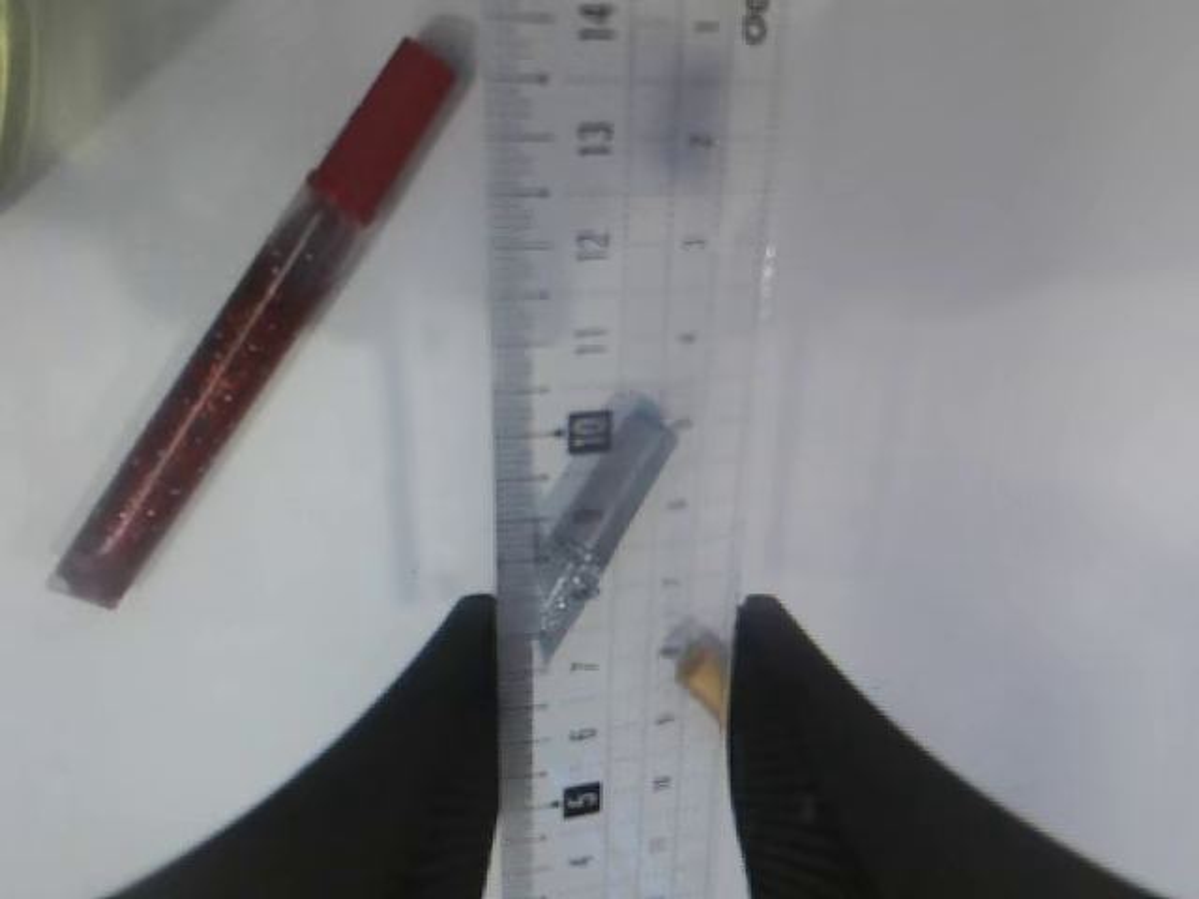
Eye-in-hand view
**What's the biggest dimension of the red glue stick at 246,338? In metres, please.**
0.128 m.

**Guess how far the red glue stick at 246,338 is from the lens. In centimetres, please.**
17.5 cm.

